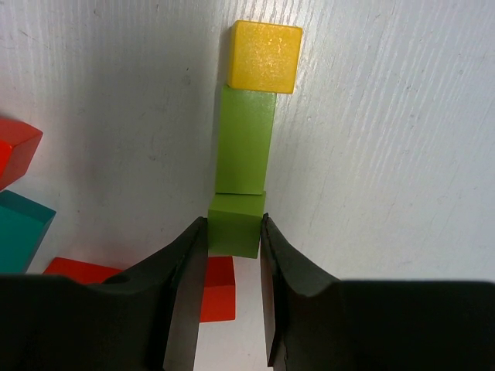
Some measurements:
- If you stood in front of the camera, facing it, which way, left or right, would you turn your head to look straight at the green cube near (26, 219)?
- right
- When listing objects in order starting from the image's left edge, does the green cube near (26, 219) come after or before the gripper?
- before
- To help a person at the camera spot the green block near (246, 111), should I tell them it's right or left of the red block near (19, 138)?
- right
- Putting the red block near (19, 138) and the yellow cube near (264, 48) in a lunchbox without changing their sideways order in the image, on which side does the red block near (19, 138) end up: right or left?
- left
